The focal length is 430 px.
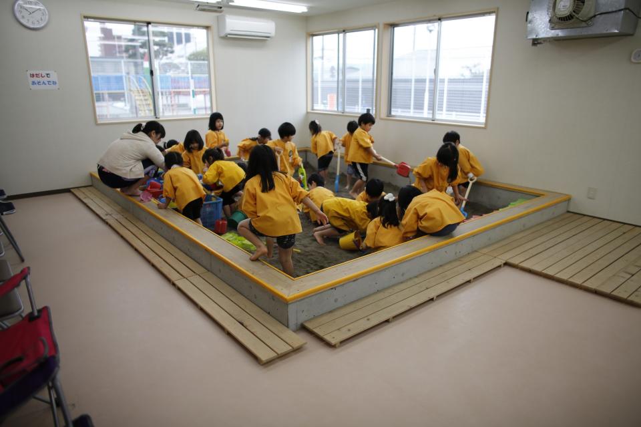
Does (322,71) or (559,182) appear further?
(322,71)

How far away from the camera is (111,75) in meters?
6.82

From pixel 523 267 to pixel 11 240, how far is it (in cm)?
457

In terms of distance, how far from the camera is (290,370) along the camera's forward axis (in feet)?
7.89

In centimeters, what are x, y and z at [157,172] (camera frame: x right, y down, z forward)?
(-234, -60, 613)

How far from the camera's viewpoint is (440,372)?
2.39m

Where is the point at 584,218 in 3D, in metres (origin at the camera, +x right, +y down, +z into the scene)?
(3.12, 0.06, 5.04)

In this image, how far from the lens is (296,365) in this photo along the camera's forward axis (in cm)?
245

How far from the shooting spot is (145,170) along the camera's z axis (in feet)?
17.4

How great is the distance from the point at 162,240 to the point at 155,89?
13.1 ft

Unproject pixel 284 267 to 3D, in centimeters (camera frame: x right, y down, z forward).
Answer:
(-30, 44, 346)

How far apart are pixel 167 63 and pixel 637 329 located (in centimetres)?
736

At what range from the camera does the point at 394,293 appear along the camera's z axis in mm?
3182

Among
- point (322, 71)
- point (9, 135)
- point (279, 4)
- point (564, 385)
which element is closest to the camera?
point (564, 385)

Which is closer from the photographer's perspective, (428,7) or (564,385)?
(564,385)

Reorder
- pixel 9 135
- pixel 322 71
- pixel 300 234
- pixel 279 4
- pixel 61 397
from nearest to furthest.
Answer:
pixel 61 397 → pixel 300 234 → pixel 9 135 → pixel 279 4 → pixel 322 71

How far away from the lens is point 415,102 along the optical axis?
711 centimetres

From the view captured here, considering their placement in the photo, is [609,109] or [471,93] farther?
[471,93]

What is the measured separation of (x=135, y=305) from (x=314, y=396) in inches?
63.4

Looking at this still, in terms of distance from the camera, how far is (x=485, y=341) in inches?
105

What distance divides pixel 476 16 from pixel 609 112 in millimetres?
2288

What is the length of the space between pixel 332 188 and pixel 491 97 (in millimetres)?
2689

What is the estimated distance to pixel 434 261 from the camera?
11.9 ft
